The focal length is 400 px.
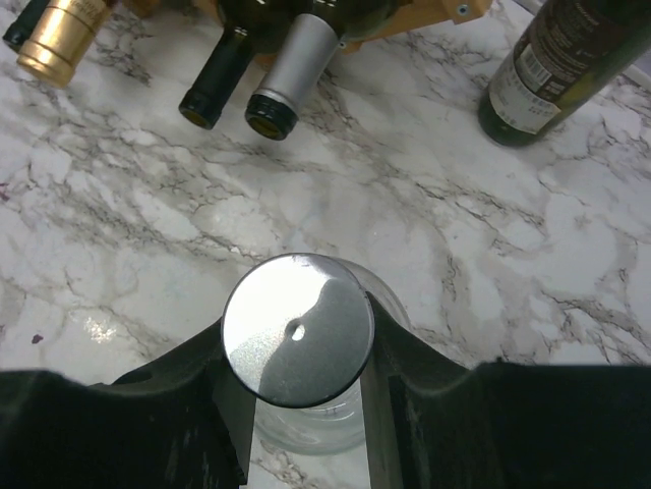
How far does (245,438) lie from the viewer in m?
0.10

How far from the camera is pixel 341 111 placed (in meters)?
0.39

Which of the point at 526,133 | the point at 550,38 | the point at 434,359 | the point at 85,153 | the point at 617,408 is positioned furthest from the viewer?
the point at 85,153

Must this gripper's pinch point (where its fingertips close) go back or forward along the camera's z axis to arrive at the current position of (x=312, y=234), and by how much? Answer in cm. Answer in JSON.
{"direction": "forward", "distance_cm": 22.0}

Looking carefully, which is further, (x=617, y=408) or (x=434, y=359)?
(x=434, y=359)

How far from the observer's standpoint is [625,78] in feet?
1.35

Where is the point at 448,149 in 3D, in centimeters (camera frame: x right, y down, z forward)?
(11.7, -9.6, 38.9)

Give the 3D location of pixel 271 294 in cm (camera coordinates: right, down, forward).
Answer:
(-1.3, 1.0, 8.8)

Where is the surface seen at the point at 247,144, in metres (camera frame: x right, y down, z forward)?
(-0.078, -0.100, 0.385)

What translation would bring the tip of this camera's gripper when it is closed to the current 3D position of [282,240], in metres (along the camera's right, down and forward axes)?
(-0.037, -0.025, 0.218)

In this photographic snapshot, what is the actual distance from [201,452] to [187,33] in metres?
0.44

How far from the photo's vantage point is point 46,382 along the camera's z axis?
38 mm

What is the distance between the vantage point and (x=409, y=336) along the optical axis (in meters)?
0.10

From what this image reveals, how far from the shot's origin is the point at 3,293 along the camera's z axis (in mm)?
352

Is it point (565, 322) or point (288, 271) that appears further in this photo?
point (565, 322)

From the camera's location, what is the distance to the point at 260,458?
330 mm

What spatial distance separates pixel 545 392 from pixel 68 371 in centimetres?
40.2

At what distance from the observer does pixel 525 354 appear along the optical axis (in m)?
0.35

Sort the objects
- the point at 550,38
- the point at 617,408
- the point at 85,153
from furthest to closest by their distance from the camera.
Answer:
the point at 85,153, the point at 550,38, the point at 617,408

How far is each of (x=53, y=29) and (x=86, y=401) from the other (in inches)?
11.37

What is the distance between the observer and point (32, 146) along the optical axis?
38.0 centimetres

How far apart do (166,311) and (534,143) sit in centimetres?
37.9

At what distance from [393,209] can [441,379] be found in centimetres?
31.6

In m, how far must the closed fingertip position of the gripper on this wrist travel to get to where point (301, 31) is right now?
0.16

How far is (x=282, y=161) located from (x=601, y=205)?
0.31m

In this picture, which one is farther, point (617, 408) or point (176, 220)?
point (176, 220)

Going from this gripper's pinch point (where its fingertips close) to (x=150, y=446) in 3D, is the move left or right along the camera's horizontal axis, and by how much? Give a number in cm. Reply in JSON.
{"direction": "left", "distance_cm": 2.0}
